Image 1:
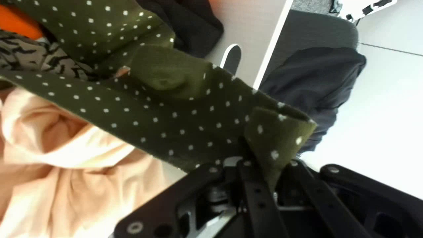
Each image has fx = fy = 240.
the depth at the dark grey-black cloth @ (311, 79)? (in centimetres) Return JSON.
{"estimate_cm": 36}
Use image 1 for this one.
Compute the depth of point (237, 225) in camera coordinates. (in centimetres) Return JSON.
{"estimate_cm": 9}
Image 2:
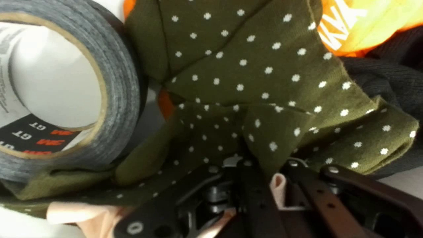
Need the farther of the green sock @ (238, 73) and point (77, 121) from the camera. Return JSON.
{"estimate": "point (77, 121)"}
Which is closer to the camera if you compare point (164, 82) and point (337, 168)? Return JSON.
{"estimate": "point (337, 168)"}
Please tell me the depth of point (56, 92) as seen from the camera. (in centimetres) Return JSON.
{"estimate_cm": 19}
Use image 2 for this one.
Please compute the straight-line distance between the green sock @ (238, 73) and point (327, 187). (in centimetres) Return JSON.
{"estimate_cm": 8}
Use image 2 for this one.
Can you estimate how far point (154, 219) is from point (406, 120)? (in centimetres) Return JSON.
{"estimate_cm": 16}
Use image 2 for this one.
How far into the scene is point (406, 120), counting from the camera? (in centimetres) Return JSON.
{"estimate_cm": 15}
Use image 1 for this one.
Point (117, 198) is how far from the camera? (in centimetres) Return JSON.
{"estimate_cm": 25}
